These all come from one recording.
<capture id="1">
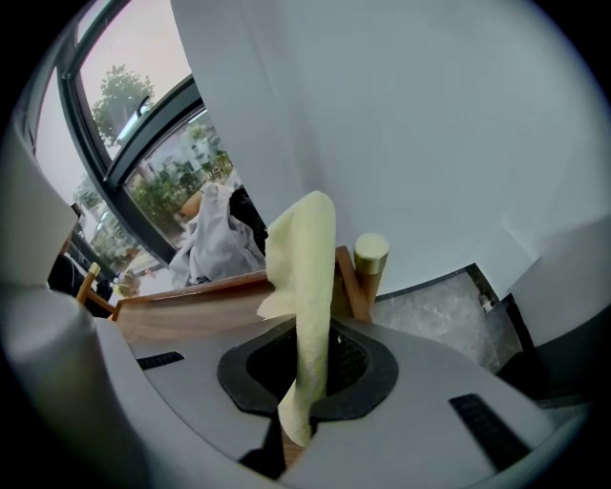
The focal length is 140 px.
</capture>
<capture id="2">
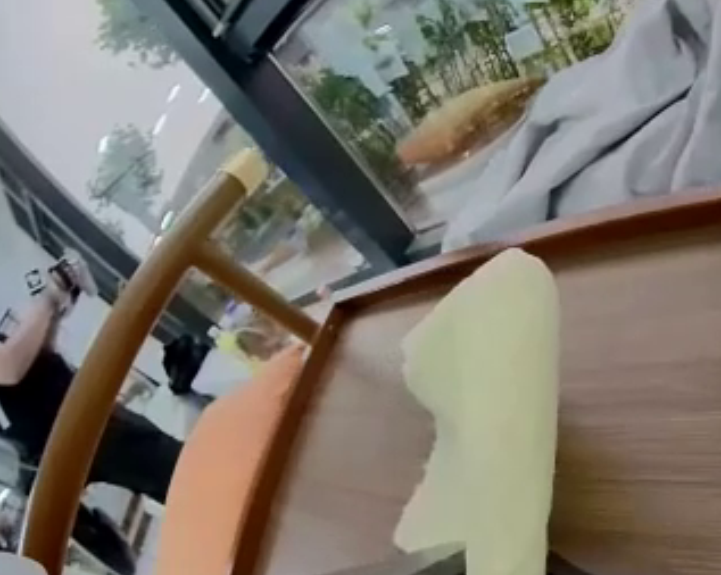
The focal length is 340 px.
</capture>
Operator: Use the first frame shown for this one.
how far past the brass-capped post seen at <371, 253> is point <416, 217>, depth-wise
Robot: 0.239 m
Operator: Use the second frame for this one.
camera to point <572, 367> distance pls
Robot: 0.112 m
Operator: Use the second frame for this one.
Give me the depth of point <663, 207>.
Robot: 0.110 m
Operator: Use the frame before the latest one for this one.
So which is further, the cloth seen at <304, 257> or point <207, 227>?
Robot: point <207, 227>
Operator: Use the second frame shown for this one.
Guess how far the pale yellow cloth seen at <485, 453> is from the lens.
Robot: 0.072 m
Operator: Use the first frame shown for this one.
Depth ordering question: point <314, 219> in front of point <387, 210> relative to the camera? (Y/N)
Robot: Y
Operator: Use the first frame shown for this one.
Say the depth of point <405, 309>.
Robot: 0.638 m
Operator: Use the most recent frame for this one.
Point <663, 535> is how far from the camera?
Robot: 0.052 m
